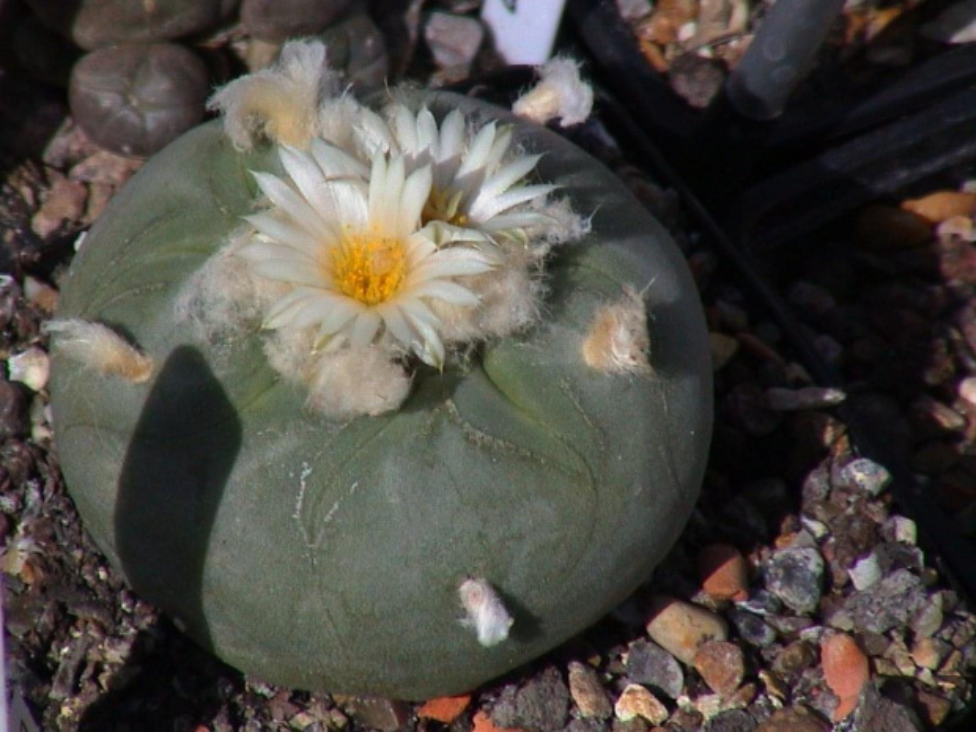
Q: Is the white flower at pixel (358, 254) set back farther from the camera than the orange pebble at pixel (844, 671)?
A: No.
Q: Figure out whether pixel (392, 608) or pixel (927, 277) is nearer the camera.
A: Pixel (392, 608).
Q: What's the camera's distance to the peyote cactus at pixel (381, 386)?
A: 174 mm.
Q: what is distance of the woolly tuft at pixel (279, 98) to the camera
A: 190 mm.
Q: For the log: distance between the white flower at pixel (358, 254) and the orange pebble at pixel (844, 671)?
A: 93 mm.
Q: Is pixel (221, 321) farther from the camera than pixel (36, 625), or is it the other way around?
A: Pixel (36, 625).
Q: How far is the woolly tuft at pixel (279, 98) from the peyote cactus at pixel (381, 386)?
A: 38 mm.
